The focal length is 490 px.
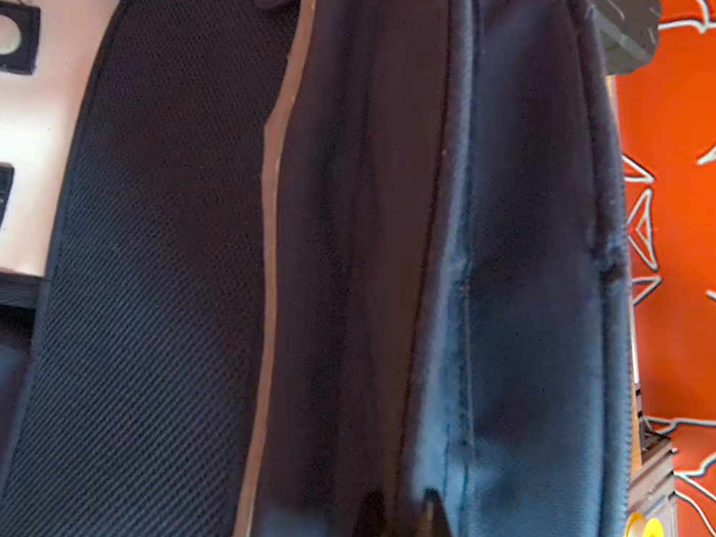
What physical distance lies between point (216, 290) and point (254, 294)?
0.046ft

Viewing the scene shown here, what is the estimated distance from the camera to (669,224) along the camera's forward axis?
64.9 cm

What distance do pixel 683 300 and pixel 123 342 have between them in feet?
2.367

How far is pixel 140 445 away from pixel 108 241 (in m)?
0.064

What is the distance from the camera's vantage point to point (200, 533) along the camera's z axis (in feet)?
0.453

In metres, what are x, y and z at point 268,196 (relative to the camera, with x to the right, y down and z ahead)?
(-0.023, -0.019, 0.133)

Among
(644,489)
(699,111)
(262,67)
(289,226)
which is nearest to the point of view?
(289,226)

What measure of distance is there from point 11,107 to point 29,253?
0.189 ft

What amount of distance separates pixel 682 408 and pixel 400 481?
2.517 ft

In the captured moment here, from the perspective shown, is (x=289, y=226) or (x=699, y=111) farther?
(x=699, y=111)

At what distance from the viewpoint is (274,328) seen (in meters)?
0.129

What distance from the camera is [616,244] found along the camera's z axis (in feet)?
0.345

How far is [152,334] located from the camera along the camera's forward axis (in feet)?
0.517

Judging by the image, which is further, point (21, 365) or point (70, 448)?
point (21, 365)

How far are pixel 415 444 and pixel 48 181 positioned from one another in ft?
0.651

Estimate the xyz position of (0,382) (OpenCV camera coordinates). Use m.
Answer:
(-0.144, 0.042, 0.215)

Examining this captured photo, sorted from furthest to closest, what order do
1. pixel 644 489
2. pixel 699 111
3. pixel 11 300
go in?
pixel 644 489, pixel 699 111, pixel 11 300

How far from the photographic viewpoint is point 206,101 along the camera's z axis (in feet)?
0.540

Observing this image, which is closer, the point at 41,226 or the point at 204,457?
the point at 204,457

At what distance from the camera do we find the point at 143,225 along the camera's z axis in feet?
0.549

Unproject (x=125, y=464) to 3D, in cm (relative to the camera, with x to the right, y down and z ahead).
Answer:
(-6.7, 5.3, 15.3)

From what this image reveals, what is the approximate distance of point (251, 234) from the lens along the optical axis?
147mm

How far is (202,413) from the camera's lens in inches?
5.67
